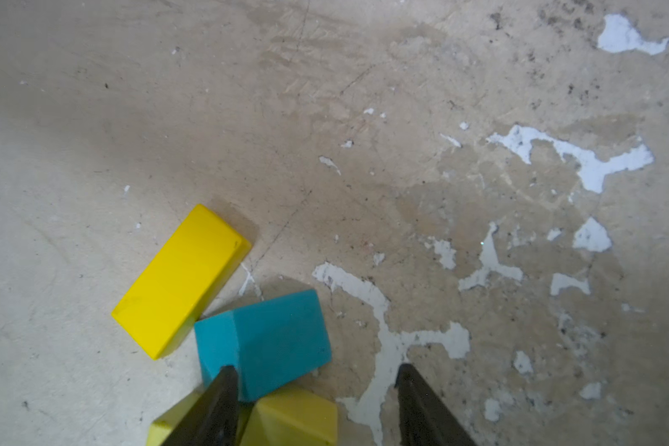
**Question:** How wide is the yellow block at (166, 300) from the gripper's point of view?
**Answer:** 30 mm, roughly.

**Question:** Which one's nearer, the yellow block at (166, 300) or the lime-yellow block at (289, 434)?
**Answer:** Looks like the lime-yellow block.

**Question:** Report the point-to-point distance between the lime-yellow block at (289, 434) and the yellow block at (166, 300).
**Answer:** The distance is about 69 mm.

